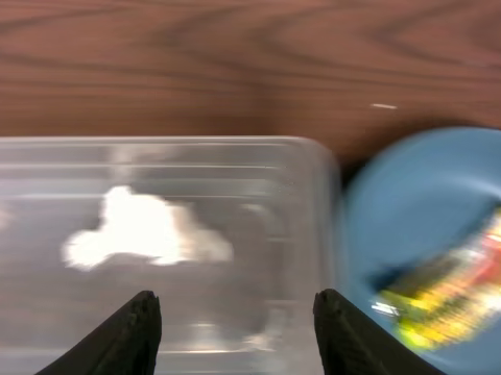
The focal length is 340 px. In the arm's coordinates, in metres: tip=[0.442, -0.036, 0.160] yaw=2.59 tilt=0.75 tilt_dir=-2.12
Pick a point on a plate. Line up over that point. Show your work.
Plate: pixel (430, 188)
Where the gripper would land: (232, 297)
Offset right in the image ≈ 0.156 m
Offset up in the image ≈ 0.084 m
Image right, in the arm's axes = (cos(yaw), sin(yaw)) = (cos(2.59), sin(2.59)) = (-0.852, 0.524)
Image up, in the arm's axes = (-sin(yaw), cos(yaw)) = (-0.524, -0.852)
Move = offset right × image right + offset up × image up = 0.156 × (-0.852, 0.524) + 0.084 × (-0.524, -0.852) = (-0.177, 0.010) m
Target = tip + move = (0.442, -0.036) + (-0.177, 0.010) = (0.265, -0.026) m
Length of the move = √((-0.177)² + 0.010²) = 0.177 m
Lined up before moving (within 0.02 m)? 0.177 ≥ 0.02, so no
